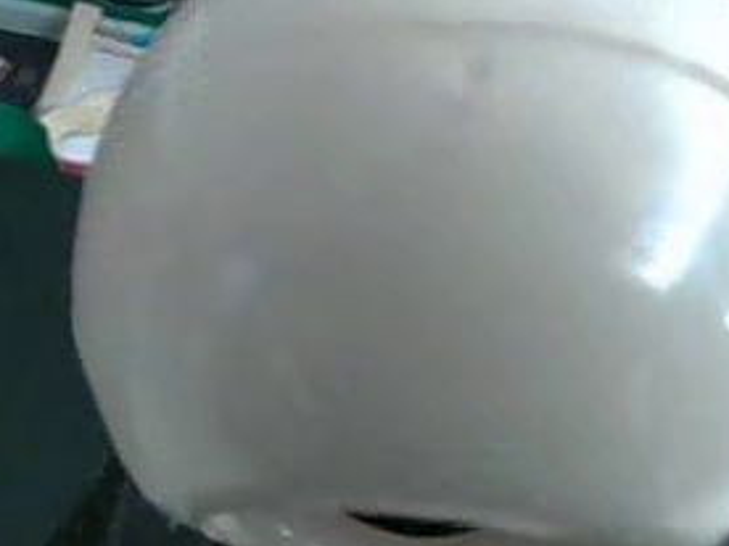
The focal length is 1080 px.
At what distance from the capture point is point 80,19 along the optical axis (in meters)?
0.90

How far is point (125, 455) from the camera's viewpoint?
0.211 ft

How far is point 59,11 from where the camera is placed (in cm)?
90.5

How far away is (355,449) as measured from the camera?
2.26 inches

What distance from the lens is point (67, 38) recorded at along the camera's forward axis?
88.5 centimetres

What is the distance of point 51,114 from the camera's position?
811 millimetres

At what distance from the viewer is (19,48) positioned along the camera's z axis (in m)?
0.88
